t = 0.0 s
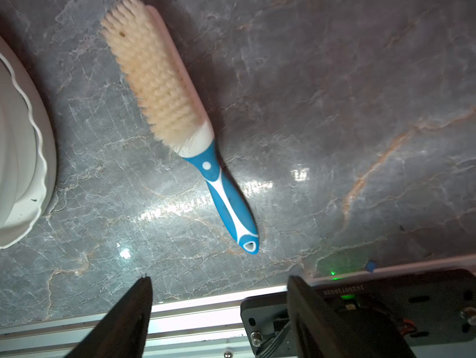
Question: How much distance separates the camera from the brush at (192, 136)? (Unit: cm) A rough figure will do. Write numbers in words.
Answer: Thirteen centimetres.

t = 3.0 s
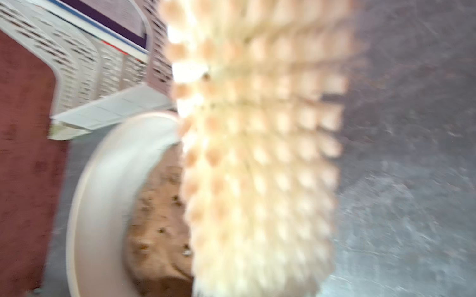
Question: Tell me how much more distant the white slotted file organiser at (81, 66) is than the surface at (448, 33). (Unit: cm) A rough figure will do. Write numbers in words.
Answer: Twenty-nine centimetres.

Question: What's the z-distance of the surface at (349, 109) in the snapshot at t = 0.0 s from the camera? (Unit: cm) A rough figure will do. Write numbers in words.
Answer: Fifteen centimetres.

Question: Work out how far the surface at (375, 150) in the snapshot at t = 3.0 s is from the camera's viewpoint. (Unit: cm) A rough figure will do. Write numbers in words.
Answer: Twenty-six centimetres.

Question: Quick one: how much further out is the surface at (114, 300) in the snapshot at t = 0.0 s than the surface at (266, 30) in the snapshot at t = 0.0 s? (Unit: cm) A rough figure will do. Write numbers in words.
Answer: Eight centimetres.

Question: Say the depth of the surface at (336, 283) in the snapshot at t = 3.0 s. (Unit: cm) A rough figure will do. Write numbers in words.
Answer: Twenty-five centimetres.

